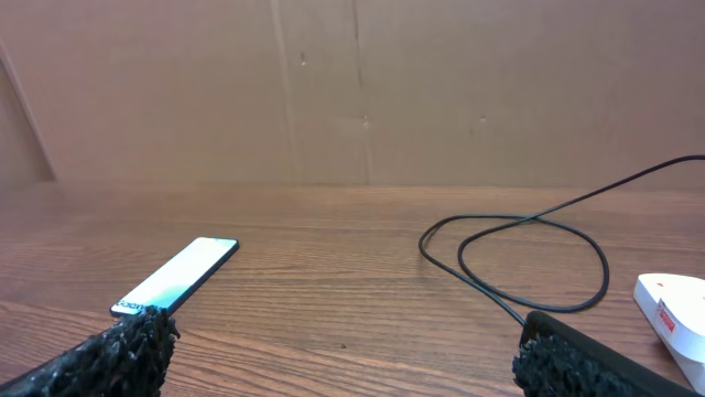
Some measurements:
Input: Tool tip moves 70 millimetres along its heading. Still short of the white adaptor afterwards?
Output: Yes.
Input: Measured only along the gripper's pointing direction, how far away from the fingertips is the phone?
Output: I'd say 282 millimetres.
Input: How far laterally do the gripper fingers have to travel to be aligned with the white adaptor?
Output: 245 millimetres right.
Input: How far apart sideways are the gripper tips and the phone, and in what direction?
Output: 213 millimetres left to line up with the phone.
